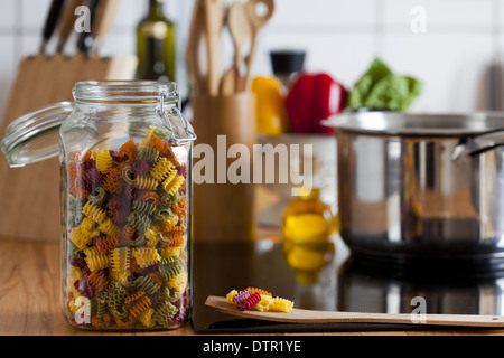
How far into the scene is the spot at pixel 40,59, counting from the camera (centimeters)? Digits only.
159
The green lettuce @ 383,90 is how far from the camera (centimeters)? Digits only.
157
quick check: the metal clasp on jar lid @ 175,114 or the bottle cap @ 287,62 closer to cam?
metal clasp on jar lid
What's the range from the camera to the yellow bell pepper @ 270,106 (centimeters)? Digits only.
161
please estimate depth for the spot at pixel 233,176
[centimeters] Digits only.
148
